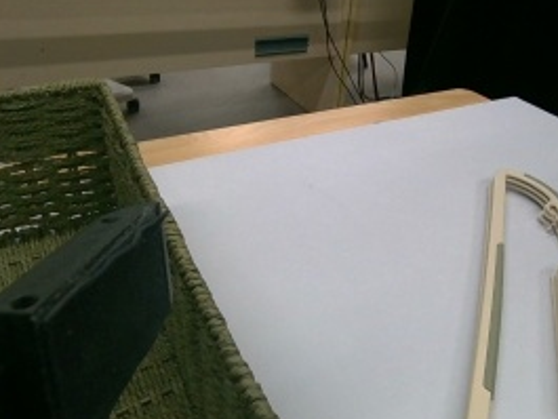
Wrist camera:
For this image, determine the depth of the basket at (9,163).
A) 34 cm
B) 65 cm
A
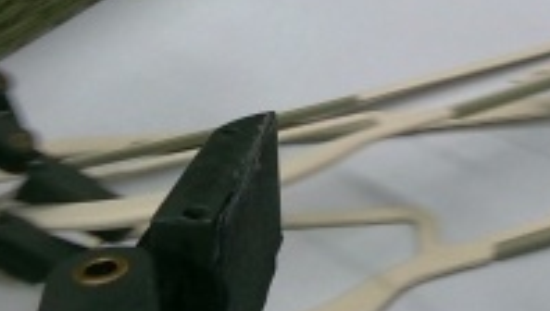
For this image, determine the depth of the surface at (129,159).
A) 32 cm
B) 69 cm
A
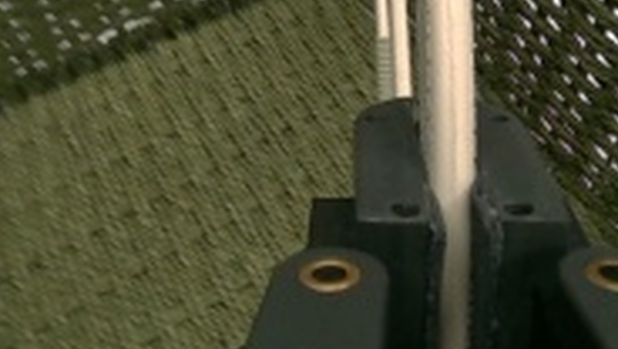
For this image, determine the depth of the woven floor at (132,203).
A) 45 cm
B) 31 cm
B
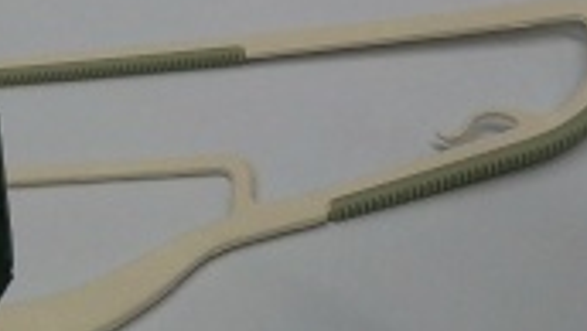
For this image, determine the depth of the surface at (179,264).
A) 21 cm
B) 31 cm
A
